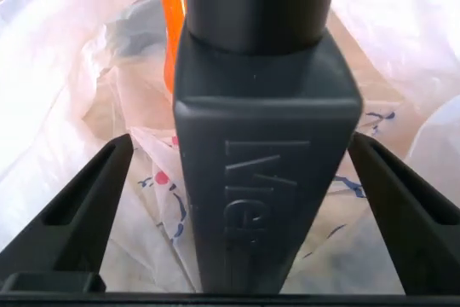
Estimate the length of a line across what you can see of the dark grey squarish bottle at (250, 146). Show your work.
Real span ≈ 3.0 cm
Endpoints: (180, 146), (346, 146)
Span in pixels = 346 - 180 = 166 px
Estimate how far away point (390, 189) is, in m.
0.093
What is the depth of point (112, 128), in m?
0.184
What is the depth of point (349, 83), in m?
0.049
